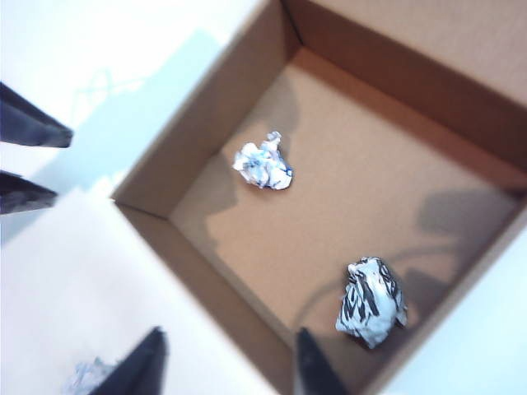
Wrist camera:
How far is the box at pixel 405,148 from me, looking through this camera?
Approximately 25.4 cm.
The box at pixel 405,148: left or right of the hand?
Right.
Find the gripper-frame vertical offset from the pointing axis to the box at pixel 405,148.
Down by 2.3 cm.
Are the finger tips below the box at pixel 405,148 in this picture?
Yes.
